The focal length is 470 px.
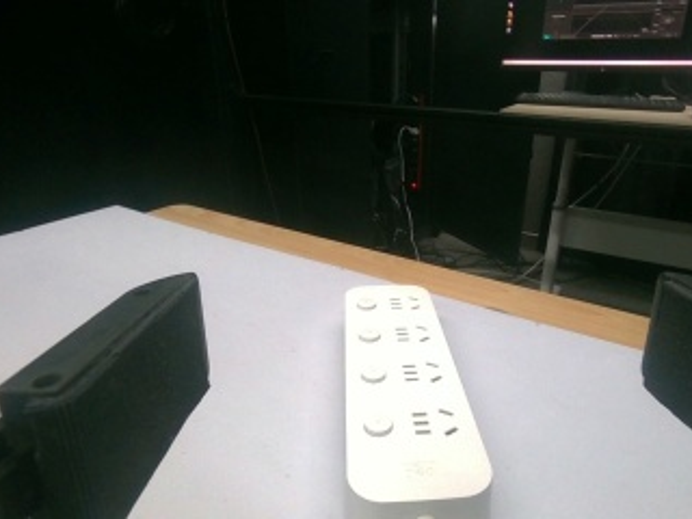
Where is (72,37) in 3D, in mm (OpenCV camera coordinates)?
(-609, -495, 1078)

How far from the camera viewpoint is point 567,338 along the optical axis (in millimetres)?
362

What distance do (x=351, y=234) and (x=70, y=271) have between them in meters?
1.369

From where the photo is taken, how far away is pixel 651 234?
1515 mm

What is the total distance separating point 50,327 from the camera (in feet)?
1.285

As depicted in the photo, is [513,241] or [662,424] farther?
[513,241]

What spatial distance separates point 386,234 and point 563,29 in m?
1.058

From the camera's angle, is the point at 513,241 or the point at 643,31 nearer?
the point at 643,31

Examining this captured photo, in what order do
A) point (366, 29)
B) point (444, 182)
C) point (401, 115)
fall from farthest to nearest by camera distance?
point (444, 182)
point (366, 29)
point (401, 115)

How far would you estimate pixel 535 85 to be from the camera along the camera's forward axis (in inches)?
60.83

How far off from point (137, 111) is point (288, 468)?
1.234 metres

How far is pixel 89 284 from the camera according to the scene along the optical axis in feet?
1.518

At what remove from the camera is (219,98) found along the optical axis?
4.880 ft

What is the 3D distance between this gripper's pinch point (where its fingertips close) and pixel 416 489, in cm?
13.0

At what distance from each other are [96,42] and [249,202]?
0.663m

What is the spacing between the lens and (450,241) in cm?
235.1

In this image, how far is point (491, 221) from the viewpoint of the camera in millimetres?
1775

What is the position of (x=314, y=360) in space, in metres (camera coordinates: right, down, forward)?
(-0.022, 0.073, 0.344)

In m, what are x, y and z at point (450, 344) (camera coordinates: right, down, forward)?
(0.082, 0.067, 0.361)

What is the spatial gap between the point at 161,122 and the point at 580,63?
123.7 centimetres

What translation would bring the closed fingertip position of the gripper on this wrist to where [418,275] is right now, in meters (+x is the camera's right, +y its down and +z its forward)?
(0.065, 0.009, 0.400)

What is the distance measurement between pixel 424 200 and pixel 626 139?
4.416 feet

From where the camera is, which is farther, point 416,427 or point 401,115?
point 401,115

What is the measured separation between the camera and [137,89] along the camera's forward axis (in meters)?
1.248

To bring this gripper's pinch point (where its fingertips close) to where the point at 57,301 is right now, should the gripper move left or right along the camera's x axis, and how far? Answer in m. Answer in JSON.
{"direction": "left", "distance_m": 0.273}

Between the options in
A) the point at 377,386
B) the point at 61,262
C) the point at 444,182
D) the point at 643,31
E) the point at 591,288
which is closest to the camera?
the point at 377,386

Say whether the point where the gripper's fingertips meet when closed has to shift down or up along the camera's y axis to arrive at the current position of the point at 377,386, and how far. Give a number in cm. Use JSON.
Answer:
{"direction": "down", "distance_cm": 6.4}
